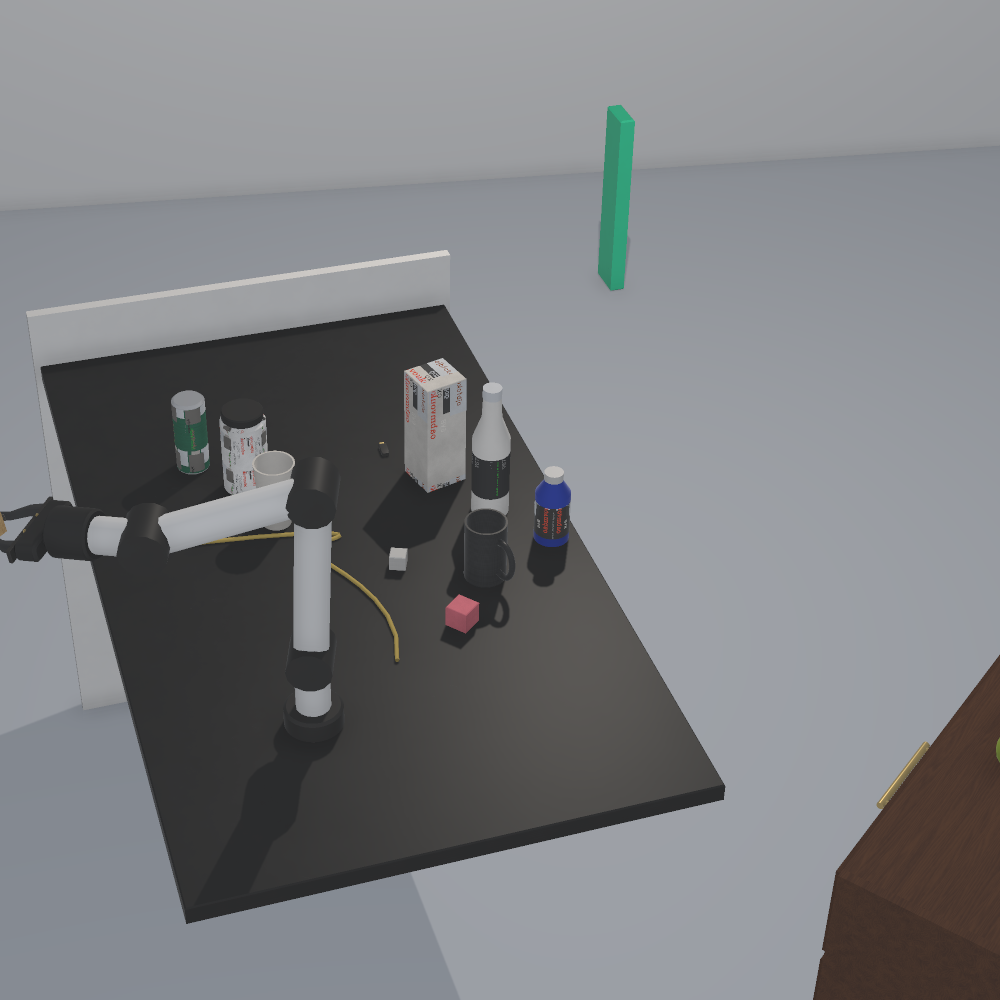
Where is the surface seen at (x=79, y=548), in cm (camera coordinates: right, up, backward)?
(-52.7, -6.1, -249.0)

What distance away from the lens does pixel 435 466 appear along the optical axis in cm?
317.6

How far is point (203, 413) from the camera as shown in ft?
10.395

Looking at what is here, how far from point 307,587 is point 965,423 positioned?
8.686 feet

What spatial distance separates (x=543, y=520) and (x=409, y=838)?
2.136 feet

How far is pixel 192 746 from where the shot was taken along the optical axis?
272.4 centimetres

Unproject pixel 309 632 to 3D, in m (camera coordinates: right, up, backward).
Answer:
(-0.252, -0.176, -2.634)

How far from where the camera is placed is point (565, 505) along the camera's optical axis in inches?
120.22

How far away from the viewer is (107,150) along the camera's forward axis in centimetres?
551.3

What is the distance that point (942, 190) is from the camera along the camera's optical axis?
5781 millimetres

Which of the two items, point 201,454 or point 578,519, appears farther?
point 578,519

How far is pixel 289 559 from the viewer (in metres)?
3.055

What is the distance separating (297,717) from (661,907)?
1113mm

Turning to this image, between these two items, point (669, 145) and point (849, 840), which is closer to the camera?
point (849, 840)

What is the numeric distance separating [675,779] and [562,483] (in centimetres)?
55.4

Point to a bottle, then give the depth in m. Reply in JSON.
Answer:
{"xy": [552, 509], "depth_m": 3.049}

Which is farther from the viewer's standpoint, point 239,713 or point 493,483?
point 493,483

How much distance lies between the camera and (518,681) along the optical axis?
2.844 metres
